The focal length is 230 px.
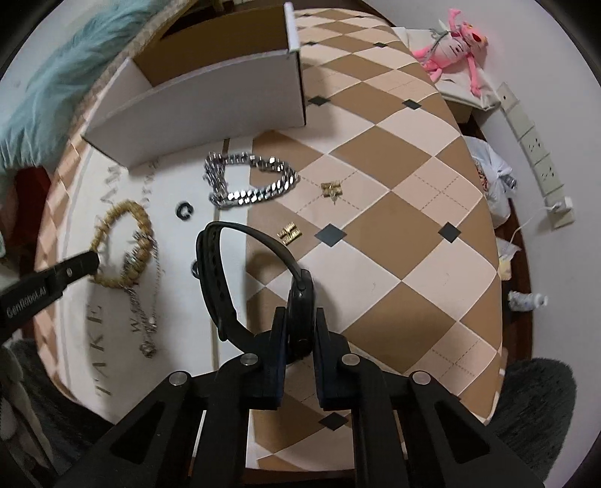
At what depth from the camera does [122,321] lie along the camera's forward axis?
14.6 cm

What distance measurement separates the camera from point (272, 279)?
14.1cm

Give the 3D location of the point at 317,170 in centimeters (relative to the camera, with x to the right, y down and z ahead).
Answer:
(1.3, -5.8, 15.1)

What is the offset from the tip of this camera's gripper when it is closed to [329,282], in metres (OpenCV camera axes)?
(0.018, -0.020, 0.008)

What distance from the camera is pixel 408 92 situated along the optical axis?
0.16 m

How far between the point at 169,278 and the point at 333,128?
6.48 inches

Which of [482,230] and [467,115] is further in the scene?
[467,115]

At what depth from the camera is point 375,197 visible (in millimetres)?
144

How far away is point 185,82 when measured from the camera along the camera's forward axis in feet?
0.33

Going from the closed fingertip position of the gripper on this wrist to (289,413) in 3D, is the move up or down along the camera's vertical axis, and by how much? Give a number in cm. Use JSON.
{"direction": "down", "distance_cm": 6.5}

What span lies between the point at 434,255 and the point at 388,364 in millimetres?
75

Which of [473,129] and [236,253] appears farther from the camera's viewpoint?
[473,129]

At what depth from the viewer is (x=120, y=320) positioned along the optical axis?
0.15m

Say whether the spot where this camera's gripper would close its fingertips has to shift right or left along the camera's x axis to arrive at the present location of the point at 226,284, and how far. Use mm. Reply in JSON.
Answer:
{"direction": "left", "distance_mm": 44}

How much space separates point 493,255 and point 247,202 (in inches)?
7.25

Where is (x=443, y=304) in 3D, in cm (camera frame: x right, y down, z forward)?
(9.3, 3.2, 12.6)

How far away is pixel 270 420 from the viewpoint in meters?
0.12

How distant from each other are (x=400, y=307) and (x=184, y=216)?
0.526 ft

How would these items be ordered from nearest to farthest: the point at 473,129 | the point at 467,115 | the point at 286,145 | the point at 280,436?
the point at 280,436 → the point at 286,145 → the point at 467,115 → the point at 473,129

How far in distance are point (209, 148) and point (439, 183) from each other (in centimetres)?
18.1

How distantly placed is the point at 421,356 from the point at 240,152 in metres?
0.19

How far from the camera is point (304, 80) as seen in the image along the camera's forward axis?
172mm

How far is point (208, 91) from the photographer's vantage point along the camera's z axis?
0.11 meters

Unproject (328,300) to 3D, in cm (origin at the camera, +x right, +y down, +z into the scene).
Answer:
(1.8, 2.7, 13.5)

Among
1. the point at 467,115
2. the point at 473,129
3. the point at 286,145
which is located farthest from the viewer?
the point at 473,129

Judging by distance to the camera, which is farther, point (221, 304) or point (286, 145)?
point (286, 145)

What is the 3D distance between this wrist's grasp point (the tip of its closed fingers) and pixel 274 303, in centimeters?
1.9
